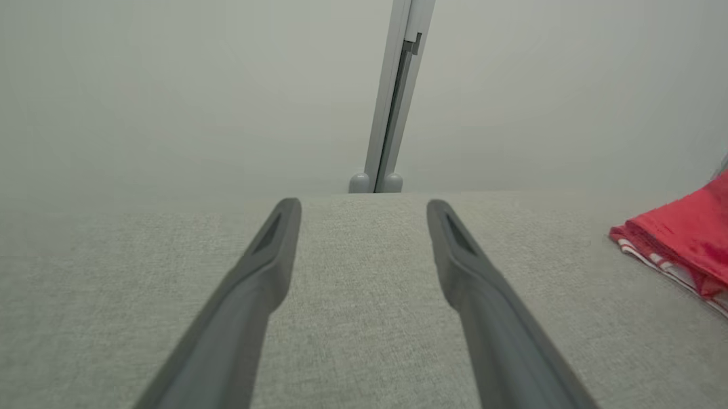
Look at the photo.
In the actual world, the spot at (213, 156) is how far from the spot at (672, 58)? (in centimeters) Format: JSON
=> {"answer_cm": 97.2}
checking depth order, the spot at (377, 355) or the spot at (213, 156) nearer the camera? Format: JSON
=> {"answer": "spot at (377, 355)"}
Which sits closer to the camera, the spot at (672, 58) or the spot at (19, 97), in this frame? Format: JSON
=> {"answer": "spot at (19, 97)"}
